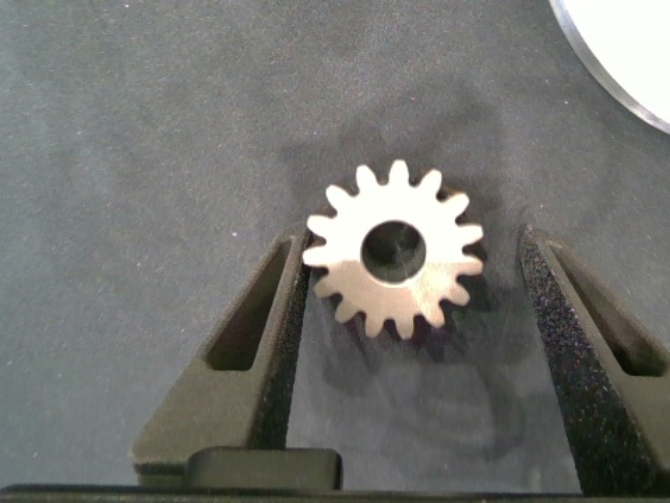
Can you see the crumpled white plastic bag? No.
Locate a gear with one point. 394,252
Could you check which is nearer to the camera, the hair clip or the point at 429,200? Not in view.
